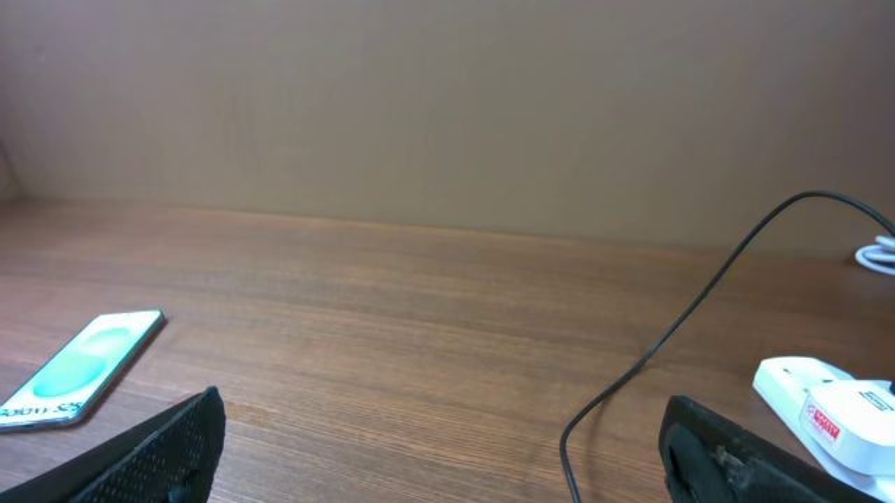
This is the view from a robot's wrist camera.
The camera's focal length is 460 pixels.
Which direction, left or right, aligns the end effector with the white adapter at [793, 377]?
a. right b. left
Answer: a
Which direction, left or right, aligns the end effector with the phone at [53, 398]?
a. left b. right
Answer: a
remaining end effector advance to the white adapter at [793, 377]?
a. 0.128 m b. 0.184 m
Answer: b
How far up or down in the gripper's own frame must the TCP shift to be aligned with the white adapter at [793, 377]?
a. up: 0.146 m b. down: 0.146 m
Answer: b
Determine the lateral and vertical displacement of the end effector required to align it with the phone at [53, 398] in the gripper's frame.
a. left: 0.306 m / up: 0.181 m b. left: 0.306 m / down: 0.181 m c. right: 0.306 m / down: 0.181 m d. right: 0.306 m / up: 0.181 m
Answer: b
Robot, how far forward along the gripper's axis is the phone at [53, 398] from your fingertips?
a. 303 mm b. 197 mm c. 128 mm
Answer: b
